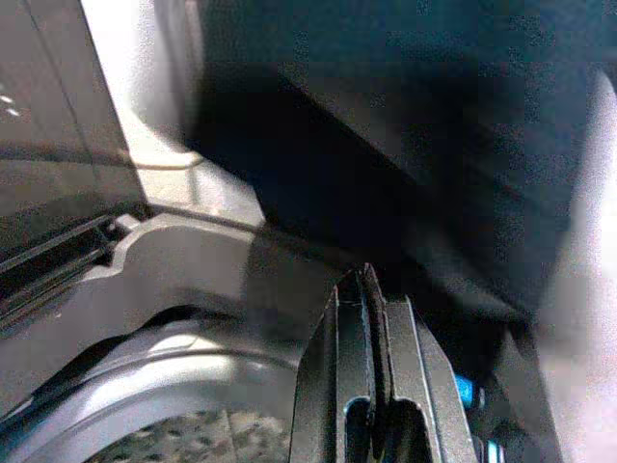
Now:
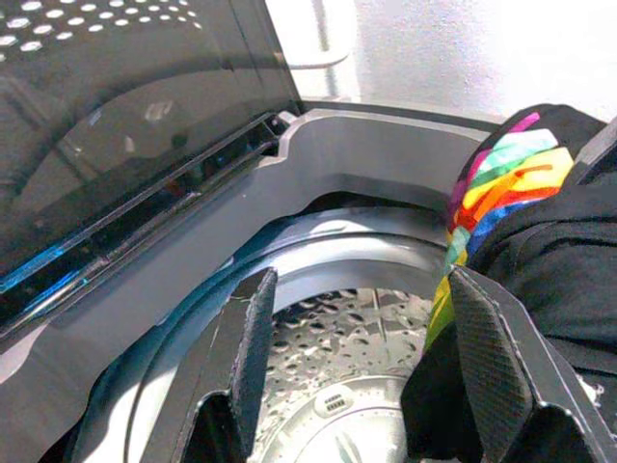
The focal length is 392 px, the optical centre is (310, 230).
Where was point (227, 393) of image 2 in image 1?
on the gripper
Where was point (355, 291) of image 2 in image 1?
[203, 413]
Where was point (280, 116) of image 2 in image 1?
[119, 220]
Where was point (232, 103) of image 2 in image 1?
[55, 203]
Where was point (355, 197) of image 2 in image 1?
[204, 311]
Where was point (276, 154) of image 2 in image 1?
[108, 265]
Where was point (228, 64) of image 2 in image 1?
[54, 156]
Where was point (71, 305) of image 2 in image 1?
out of view
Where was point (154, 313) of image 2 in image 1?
out of view
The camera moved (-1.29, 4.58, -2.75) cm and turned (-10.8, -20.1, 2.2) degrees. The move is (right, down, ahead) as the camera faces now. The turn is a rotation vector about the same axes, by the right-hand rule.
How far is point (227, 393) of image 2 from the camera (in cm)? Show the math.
Same point in image 1: it moves with the camera, so can't triangulate
Depth ≈ 6.7 cm
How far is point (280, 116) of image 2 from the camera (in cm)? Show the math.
Same point in image 1: (119, 220)
Lens distortion: small
With the camera's turn undone = (119, 220) rotated by (10.8, 20.1, -2.2) degrees = (266, 153)
Parallax in y = 153 − 116 = 37 px
Pixels from centre = 153 − 230 = -77 px
Depth = (focal length × move down − pixels from centre × move ahead) / parallax = (392 × 4.58 − (-77) × (-2.75)) / 37 = (1795.36 − 211.75) / 37 = 1583.61 / 37 = 42.8 cm
